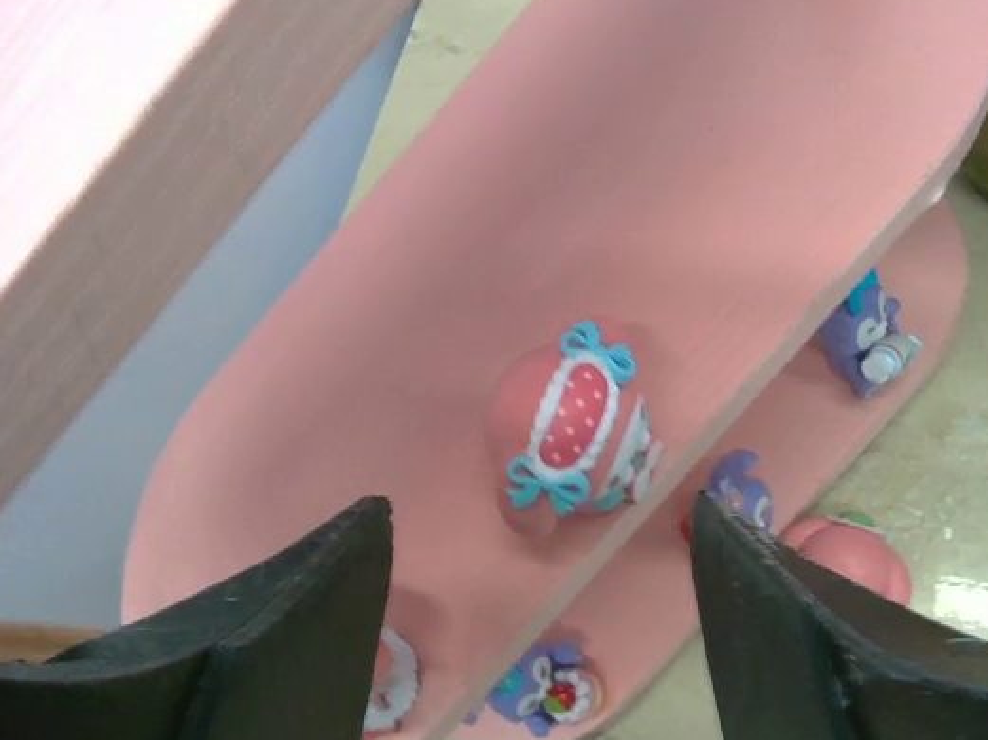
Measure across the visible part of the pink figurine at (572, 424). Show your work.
Real size ≈ 3.9 cm
Edge pixels: (490, 449), (643, 404)
Apparent size = √((643 - 490)² + (449 - 404)²) = 159 px
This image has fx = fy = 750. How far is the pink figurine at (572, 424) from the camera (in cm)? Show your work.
Distance from the camera = focal length × real size / apparent size = 750 × 3.9 / 159 = 18.4 cm
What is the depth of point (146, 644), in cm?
7.5
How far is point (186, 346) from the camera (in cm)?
54.3
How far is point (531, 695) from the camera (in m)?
0.340
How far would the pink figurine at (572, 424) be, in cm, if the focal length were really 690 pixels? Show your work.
Distance from the camera = focal length × real size / apparent size = 690 × 3.9 / 159 = 16.9 cm
